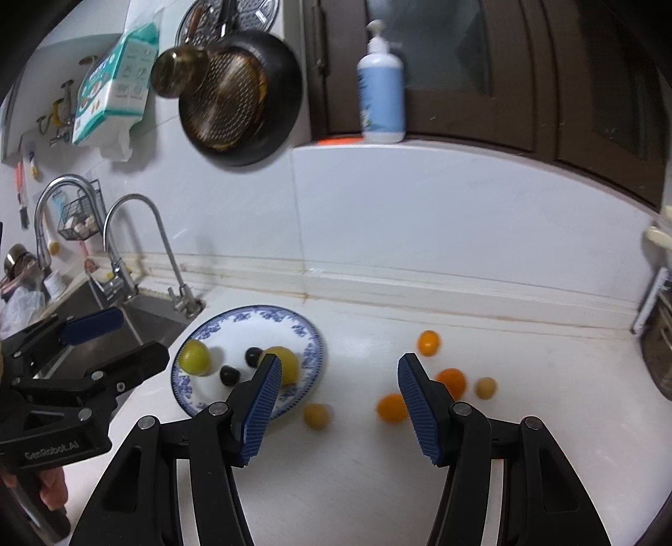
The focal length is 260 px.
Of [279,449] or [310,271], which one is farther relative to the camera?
[310,271]

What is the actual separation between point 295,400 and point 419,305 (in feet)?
0.793

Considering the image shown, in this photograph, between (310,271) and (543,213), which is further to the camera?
(310,271)

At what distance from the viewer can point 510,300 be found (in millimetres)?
348

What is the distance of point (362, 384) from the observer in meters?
0.298

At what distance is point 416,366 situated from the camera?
0.333ft

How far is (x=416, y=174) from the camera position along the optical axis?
0.306m

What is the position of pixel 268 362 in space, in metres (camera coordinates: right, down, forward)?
(-0.031, 0.032, 0.106)

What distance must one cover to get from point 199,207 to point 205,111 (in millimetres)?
197

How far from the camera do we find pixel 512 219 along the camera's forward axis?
296 millimetres

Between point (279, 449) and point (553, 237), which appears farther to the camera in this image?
point (553, 237)

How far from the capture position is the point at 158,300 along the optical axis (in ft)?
1.629

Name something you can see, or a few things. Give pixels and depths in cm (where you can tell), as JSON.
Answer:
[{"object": "blue-and-white plate", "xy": [308, 331], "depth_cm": 36.3}, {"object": "yellow fruit", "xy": [287, 362]}, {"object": "yellow-green fruit", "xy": [195, 357], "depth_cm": 28.8}]

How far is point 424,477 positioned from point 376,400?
0.358 ft

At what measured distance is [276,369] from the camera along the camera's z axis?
10.6cm

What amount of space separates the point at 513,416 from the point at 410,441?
133 mm

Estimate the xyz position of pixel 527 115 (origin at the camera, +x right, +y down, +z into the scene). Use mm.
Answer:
(286, -264, 249)

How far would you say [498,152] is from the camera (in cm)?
28.7
